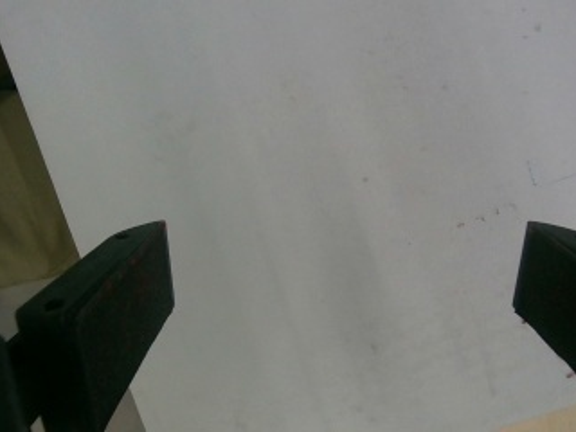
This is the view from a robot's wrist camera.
### Camera-to-point at (x=517, y=173) range, in centimeters? Format: JSON
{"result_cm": 20.6}

### How far is the point at (x=402, y=125) from the point at (x=386, y=108), in centimeters? Format: JSON
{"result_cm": 1.2}

### Does the point at (x=198, y=180) fall at a range of less than 30cm from the camera? Format: JSON
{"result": true}

### Give me the range from the camera to the point at (x=513, y=139). (Unit: centimeters) Format: JSON
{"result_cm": 20.6}

### How far off is the point at (x=386, y=108) from whoever took this picture, in centimeters? Format: JSON
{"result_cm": 21.0}

